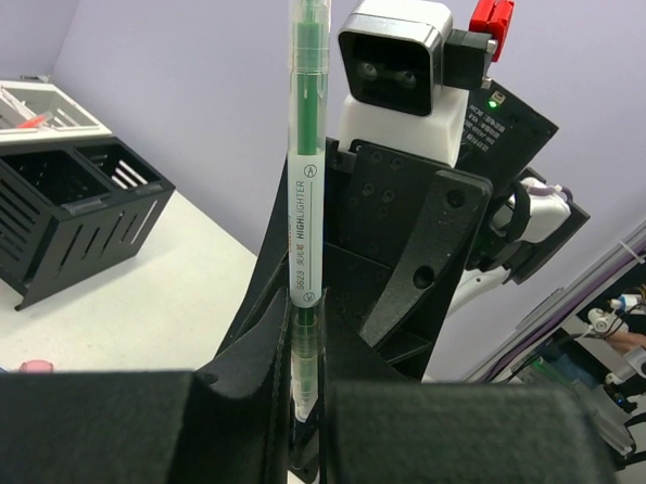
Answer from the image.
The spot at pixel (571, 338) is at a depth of 75.7 centimeters.
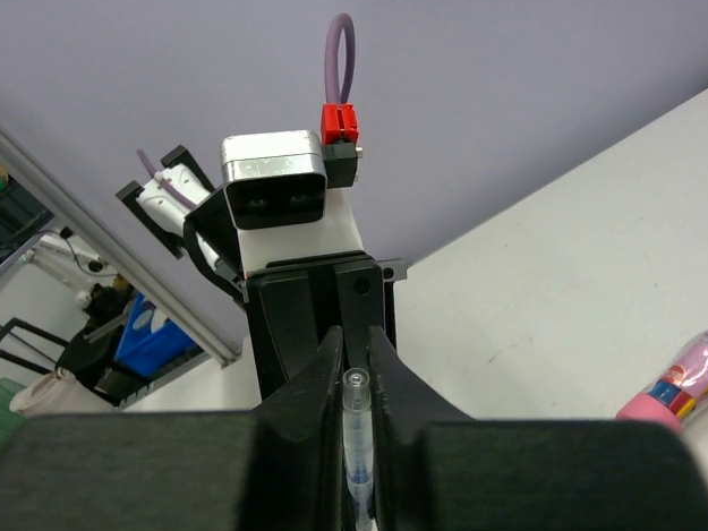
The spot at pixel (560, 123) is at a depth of 74.9 centimeters.
